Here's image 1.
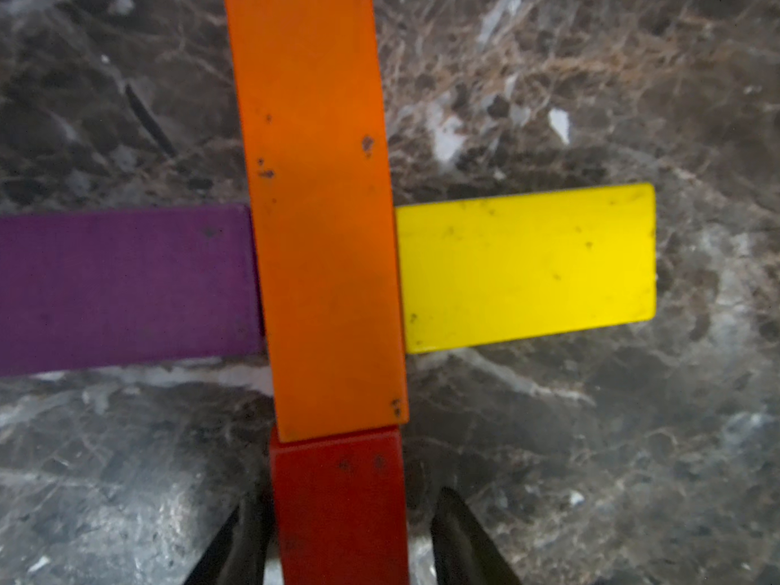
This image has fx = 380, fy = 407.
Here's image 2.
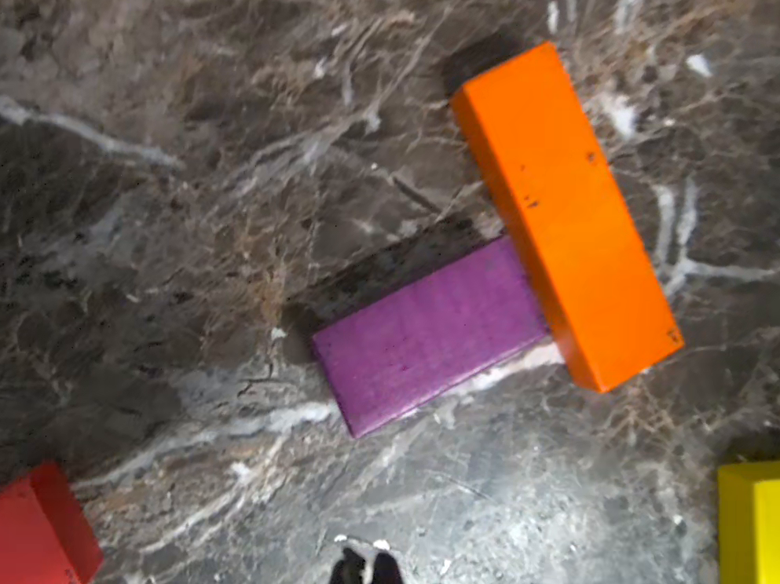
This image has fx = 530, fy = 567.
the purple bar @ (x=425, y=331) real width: 3 centimeters
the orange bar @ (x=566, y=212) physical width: 3 centimeters
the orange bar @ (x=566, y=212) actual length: 9 centimeters
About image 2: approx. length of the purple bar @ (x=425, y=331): 6 centimeters
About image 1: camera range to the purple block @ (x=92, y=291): 7 centimeters
